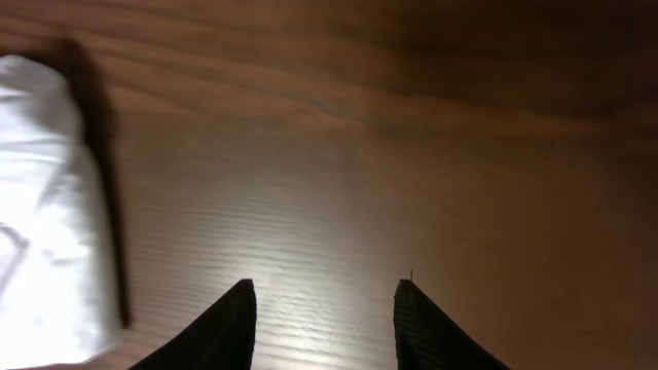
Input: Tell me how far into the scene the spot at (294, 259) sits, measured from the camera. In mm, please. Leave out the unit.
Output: 214
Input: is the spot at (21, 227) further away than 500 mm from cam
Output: No.
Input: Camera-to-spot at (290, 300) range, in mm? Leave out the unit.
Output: 218
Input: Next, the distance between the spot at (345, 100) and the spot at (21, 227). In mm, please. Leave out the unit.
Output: 214
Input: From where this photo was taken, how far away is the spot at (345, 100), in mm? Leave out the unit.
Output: 197
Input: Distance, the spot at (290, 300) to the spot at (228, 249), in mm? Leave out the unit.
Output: 52
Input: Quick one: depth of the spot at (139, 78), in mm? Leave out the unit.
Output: 204
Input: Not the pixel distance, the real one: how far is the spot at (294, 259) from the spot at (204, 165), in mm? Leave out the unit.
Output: 82
